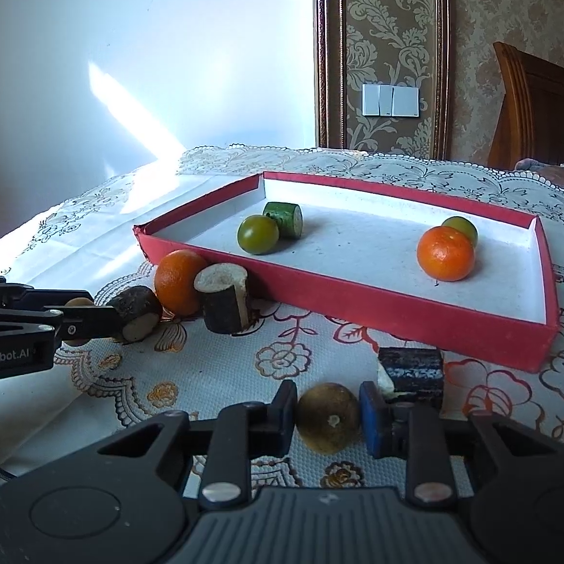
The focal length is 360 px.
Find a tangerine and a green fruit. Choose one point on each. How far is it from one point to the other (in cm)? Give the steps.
Tangerine: at (444, 250), depth: about 24.4 cm
Green fruit: at (258, 233), depth: about 28.6 cm
Gap across the image: about 13.9 cm
Depth gap = 28.6 - 24.4 = 4.2 cm
Total distance = sqrt(gap across the image^2 + depth gap^2) = sqrt(13.9^2 + 4.2^2) = 14.5 cm
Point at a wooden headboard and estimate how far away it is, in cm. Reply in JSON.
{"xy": [557, 117], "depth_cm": 98.5}
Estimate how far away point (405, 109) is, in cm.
88.7
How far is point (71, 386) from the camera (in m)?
0.175
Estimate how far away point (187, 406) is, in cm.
17.1
